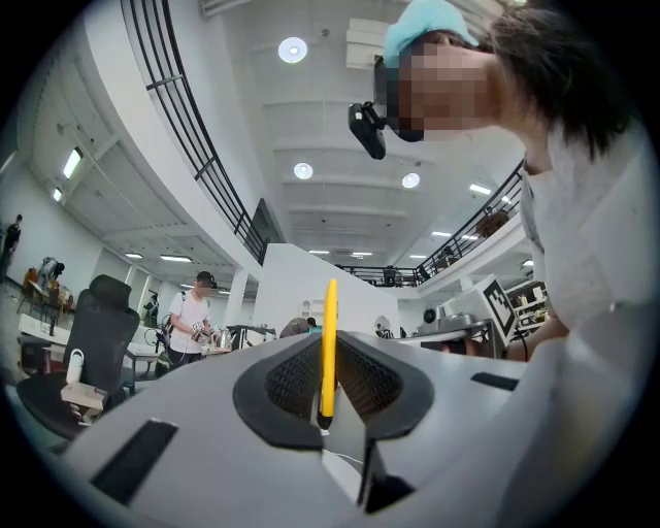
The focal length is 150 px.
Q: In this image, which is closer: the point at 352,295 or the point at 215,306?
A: the point at 352,295
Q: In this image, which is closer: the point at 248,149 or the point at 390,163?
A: the point at 248,149
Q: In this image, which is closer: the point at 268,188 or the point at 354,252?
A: the point at 268,188
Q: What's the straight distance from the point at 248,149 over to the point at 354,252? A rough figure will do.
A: 22 ft
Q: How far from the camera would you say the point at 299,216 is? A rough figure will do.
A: 21 ft
